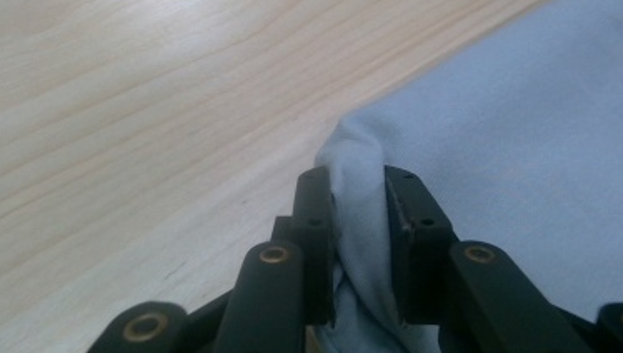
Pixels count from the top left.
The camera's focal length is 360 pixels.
Is point x=343, y=147 out past 5 centimetres from the camera? Yes.
What's the distance to the cloth at x=542, y=132 from the camera position, in cm? Digits only. 13.1
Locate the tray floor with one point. No tray floor visible.
distance from camera to point x=440, y=35, in cm? Digits only. 15.5
